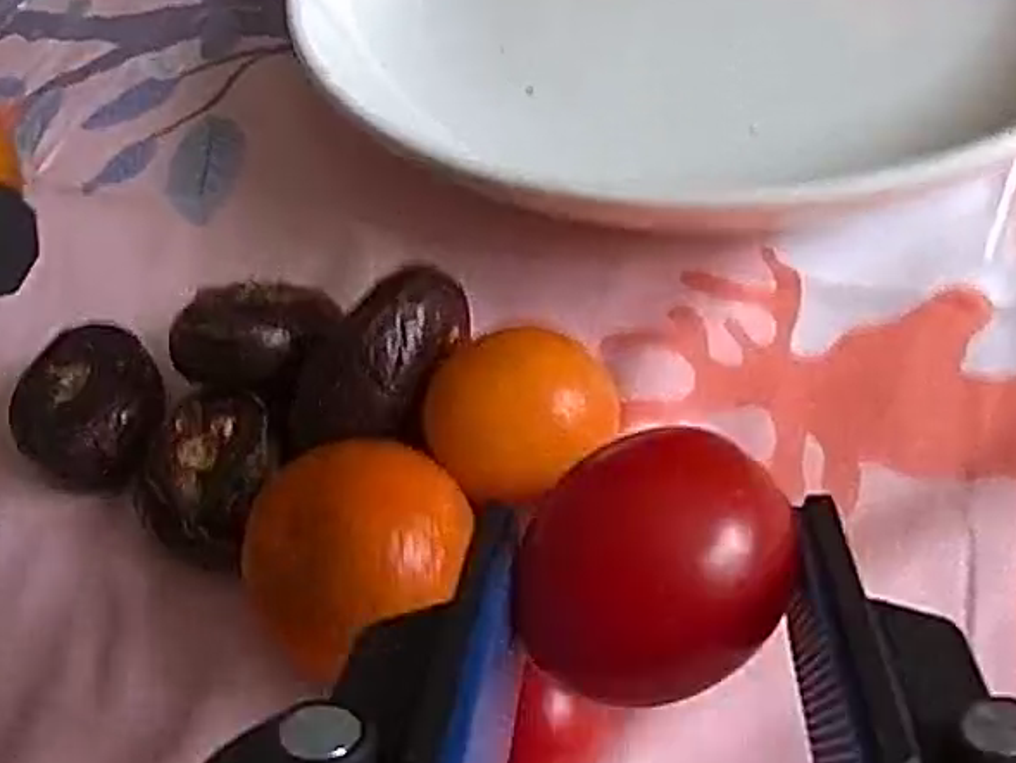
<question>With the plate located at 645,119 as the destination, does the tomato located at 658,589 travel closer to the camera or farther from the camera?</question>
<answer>farther</answer>
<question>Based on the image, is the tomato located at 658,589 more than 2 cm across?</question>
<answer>yes</answer>
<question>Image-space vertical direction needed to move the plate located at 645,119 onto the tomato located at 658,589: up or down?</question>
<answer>down</answer>
